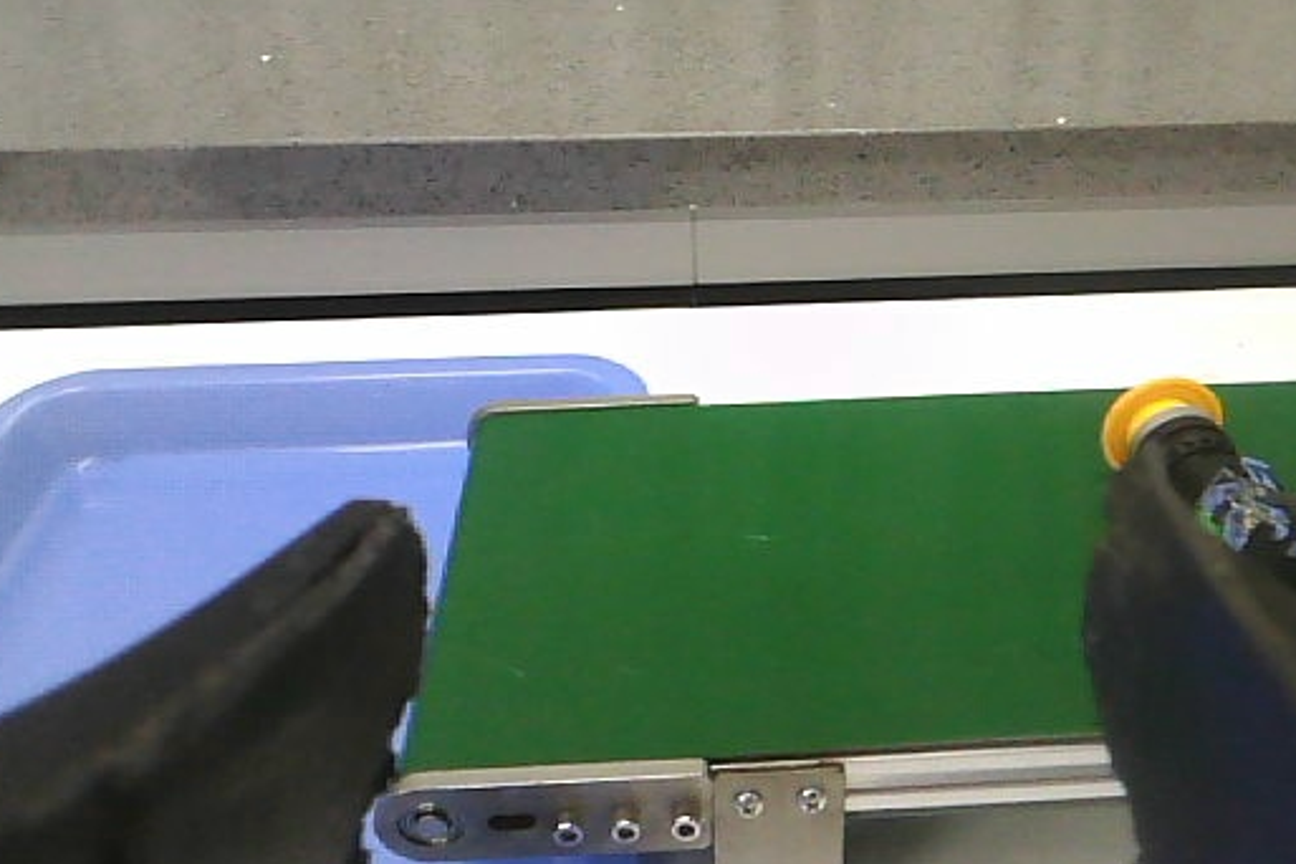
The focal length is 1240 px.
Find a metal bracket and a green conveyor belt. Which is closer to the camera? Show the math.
Metal bracket: pixel (779, 809), depth ≈ 31.5 cm
Green conveyor belt: pixel (834, 574), depth ≈ 36.4 cm
Depths: 31.5 < 36.4
Closer to the camera: metal bracket
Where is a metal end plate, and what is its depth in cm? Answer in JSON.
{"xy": [622, 807], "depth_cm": 30.8}
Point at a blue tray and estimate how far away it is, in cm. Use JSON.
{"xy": [122, 491], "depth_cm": 49.9}
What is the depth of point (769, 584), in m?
0.360
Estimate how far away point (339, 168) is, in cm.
57.4
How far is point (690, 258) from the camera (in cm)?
61.8
